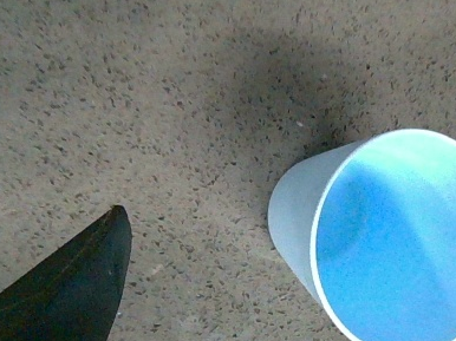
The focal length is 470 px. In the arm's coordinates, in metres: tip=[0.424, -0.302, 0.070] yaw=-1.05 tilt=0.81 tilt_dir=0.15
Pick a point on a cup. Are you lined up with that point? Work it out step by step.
Cup: at (386, 223)
Going straight down, the gripper lands at: (187, 226)
Offset right in the image ≈ 0.086 m
Offset up in the image ≈ 0.004 m
Image right, in the arm's axes = (cos(yaw), sin(yaw)) = (cos(-1.05), sin(-1.05)) = (0.498, -0.867)
Image up, in the arm's axes = (-sin(yaw), cos(yaw)) = (0.867, 0.498)
Move = offset right * image right + offset up * image up = 0.086 * (0.498, -0.867) + 0.004 * (0.867, 0.498) = (0.046, -0.073) m
New position = tip + move = (0.424, -0.302) + (0.046, -0.073) = (0.470, -0.375) m
Length of the move = sqrt(0.046^2 + (-0.073)^2) = 0.086 m
Lined up (within 0.02 m)? 0.086 >= 0.02, so no
